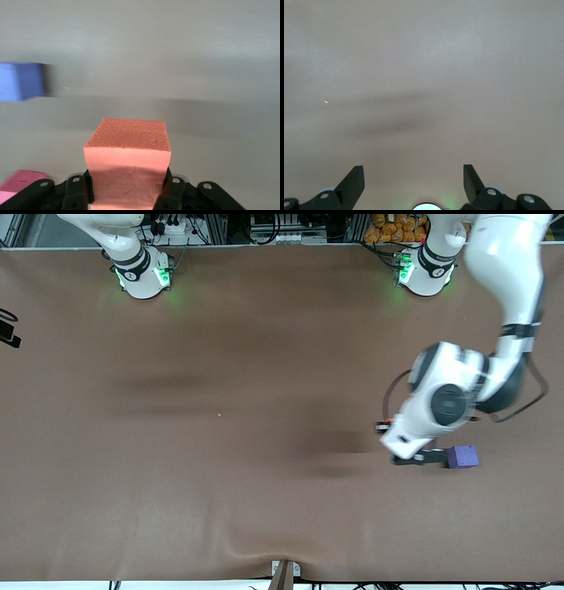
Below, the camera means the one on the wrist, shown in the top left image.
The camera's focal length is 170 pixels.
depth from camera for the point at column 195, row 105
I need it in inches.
11.8 inches.
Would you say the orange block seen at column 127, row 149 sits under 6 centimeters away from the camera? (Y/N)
N.
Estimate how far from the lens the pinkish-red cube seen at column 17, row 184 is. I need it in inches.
13.3 inches.
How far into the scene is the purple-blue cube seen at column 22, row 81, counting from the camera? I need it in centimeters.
26.9 centimeters.
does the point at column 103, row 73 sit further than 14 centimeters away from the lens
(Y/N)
Y.
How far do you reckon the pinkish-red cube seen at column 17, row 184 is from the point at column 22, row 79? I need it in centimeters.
21.9 centimeters.
